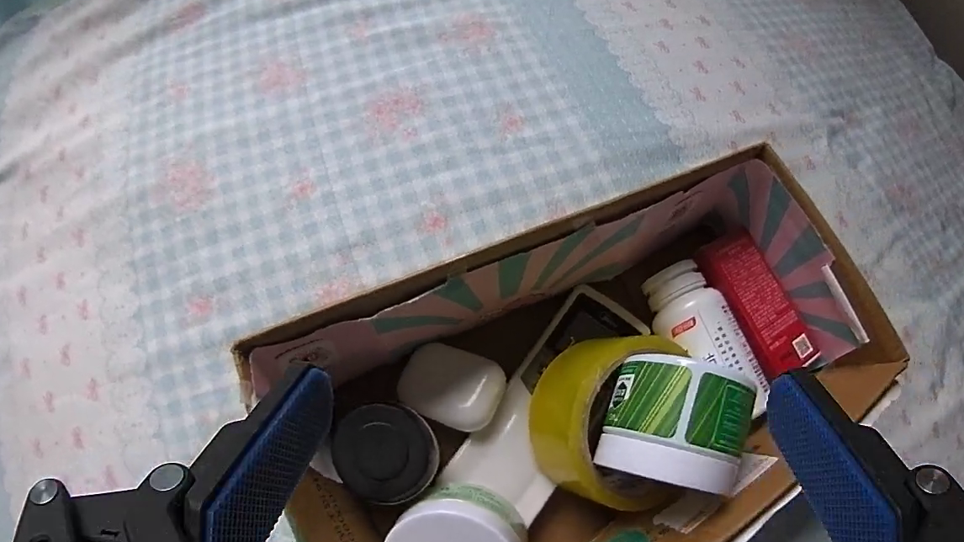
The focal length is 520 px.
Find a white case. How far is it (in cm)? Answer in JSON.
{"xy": [452, 385], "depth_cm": 27.0}
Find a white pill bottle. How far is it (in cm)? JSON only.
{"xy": [700, 317], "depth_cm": 29.8}
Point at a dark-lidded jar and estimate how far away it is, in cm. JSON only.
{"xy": [384, 452], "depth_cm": 22.8}
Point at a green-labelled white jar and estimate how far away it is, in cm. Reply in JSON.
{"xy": [675, 414], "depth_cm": 21.2}
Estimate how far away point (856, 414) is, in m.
0.226
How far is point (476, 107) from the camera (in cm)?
39.3
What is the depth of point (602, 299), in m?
0.328
